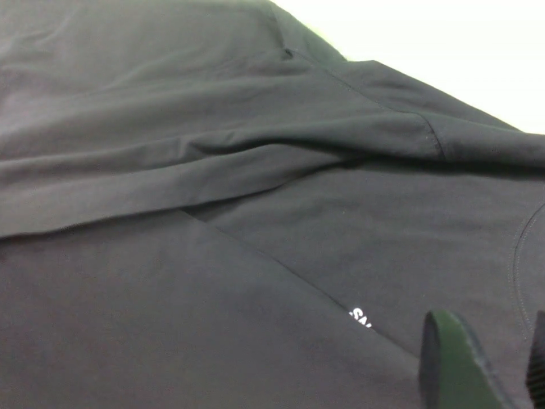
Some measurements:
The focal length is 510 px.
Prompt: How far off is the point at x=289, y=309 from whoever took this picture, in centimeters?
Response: Close to 34.8 centimetres.

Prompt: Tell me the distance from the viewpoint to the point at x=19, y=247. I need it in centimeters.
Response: 39.5 centimetres from the camera.

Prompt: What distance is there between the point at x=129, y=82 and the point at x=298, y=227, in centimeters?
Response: Around 21.7 centimetres.

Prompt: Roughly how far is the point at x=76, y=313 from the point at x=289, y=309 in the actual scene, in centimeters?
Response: My estimate is 14.4 centimetres.

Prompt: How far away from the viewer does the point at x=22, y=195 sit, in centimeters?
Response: It's 42.1 centimetres away.

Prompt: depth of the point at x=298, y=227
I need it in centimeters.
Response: Somewhere near 38.3 centimetres.

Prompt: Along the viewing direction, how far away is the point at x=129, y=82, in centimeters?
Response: Maybe 47.8 centimetres.

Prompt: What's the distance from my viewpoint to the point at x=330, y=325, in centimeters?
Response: The depth is 34.0 centimetres.

